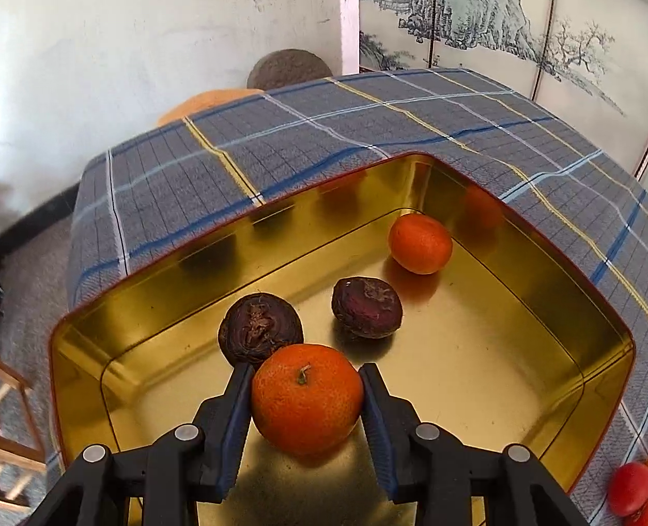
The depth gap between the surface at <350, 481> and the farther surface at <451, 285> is 6.5 centimeters.
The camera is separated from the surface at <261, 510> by 10.3 centimeters.
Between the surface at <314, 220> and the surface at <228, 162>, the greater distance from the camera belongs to the surface at <228, 162>.
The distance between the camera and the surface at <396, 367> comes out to 14.7 centimeters.
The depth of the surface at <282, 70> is 134.5 centimeters.
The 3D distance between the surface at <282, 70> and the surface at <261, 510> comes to 163.5 centimeters.
